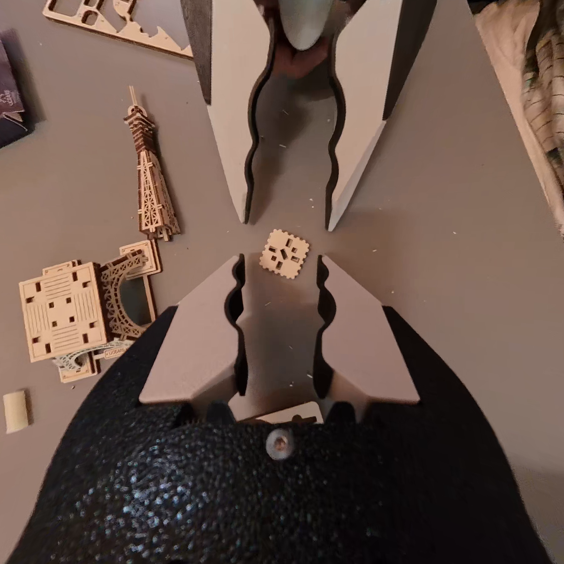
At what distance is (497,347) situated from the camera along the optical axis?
15.4 cm

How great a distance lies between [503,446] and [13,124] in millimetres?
404

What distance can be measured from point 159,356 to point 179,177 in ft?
0.491

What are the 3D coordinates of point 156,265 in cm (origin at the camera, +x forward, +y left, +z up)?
(16.7, 8.9, 1.2)

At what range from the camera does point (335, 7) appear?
0.590 feet

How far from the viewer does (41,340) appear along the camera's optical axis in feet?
0.439

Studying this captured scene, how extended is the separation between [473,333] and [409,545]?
0.517 ft

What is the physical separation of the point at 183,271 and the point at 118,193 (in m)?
0.079

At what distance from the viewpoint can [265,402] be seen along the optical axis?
160 mm

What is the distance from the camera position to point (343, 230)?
16.6 cm

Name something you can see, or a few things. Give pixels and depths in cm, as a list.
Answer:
- dark box (12, 88): 17.3 cm
- small square wooden plate (284, 258): 16.1 cm
- punched-out wooden sheet (119, 27): 19.0 cm
- small cream cylinder (16, 410): 16.0 cm
- tapered tower spire (151, 180): 16.1 cm

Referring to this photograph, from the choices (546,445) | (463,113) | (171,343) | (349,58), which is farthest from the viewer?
(463,113)

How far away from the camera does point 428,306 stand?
159 millimetres

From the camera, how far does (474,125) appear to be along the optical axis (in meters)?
0.167

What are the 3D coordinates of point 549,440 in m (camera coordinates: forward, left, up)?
(0.147, -0.166, -0.098)

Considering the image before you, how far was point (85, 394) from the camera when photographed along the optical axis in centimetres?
16.6

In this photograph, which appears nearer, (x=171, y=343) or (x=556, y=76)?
(x=171, y=343)

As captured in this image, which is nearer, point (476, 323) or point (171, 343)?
point (171, 343)
